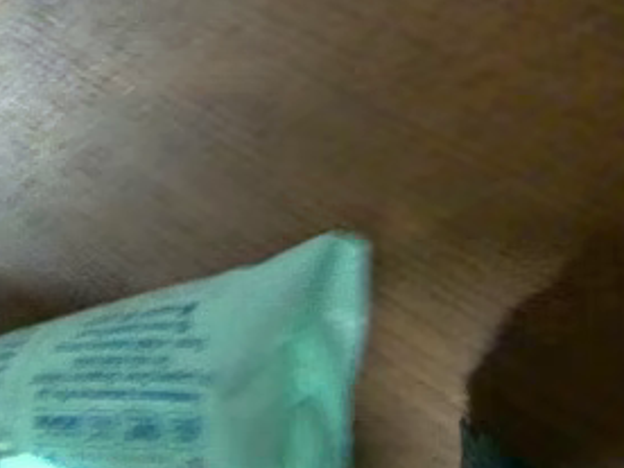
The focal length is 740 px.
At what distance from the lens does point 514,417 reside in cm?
9.8

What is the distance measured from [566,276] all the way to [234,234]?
4.6 cm

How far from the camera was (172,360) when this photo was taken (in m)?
0.088

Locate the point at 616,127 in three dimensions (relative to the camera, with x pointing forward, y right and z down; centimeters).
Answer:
(8.3, 3.2, -1.1)

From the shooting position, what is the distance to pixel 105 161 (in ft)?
0.385

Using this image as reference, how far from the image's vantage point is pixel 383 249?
0.326 feet

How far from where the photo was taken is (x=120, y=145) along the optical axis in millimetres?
115

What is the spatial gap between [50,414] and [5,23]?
0.226ft

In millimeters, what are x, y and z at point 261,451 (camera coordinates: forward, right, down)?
(90, -6, 26)

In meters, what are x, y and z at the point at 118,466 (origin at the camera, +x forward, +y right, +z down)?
(0.086, -0.023, 0.028)

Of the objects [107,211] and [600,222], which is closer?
[600,222]

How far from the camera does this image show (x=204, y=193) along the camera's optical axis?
110 millimetres

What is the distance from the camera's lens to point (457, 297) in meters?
0.097

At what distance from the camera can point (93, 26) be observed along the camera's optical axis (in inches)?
4.34

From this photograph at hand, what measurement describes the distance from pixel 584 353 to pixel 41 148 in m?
0.090

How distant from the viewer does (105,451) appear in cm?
8.7

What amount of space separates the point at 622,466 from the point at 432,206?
0.124ft

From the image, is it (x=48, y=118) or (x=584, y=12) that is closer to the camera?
(x=584, y=12)

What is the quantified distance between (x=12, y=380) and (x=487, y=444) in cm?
6.1

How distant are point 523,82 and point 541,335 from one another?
1.19 inches
